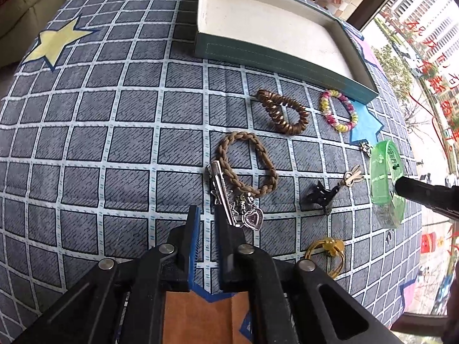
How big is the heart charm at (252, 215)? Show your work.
True size ≈ 1.9 cm
Edges: (249, 228), (255, 206)
Size in pixels = √((255 − 249)² + (228 − 206)²) = 23 px
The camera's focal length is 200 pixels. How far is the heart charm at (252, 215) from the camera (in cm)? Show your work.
Distance = focal length × true size ÷ size in pixels = 200 × 1.9 ÷ 23 = 16.5 cm
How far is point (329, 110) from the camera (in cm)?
19.8
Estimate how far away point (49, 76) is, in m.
0.159
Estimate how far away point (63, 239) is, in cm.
12.1
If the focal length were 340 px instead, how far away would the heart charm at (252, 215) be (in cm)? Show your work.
Distance = focal length × true size ÷ size in pixels = 340 × 1.9 ÷ 23 = 28.1 cm
